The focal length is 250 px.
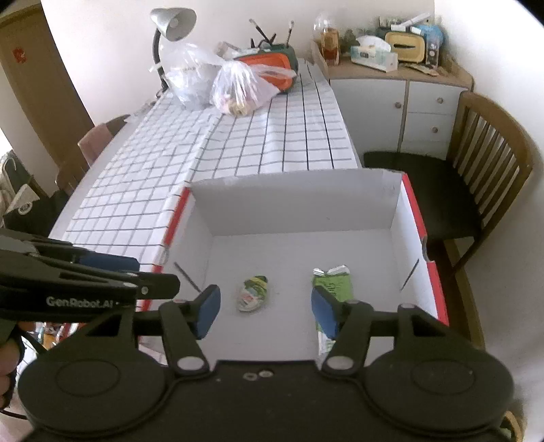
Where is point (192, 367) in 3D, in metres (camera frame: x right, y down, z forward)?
(-0.018, 0.033, 0.054)

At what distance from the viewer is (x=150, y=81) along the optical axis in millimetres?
974

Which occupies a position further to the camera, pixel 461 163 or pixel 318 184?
pixel 461 163

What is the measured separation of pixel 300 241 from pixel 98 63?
134.3 centimetres

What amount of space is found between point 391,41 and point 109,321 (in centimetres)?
108.3

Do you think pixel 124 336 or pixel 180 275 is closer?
pixel 124 336

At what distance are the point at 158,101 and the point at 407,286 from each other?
102.4cm

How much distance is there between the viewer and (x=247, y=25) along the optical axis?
0.790 meters

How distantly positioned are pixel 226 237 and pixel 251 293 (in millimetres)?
112

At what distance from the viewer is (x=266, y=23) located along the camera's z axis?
782 mm

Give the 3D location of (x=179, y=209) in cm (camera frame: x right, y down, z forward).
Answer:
(-10.7, -2.7, 29.4)

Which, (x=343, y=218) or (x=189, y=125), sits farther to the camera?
(x=189, y=125)

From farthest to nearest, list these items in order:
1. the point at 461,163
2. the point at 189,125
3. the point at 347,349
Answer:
the point at 461,163 > the point at 189,125 > the point at 347,349

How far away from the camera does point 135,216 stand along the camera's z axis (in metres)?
0.463

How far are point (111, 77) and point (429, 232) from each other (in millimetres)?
1536

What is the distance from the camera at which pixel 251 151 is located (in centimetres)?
51.7

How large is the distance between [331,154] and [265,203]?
221mm

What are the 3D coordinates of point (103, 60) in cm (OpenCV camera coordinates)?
(-81.9, -85.4, 84.1)

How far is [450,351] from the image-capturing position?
0.169 ft

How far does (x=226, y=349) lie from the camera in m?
0.280

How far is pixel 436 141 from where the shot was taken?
2.678 ft

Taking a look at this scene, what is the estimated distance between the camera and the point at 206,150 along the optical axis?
1.821 feet

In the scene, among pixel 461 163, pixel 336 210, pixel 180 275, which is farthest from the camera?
pixel 461 163
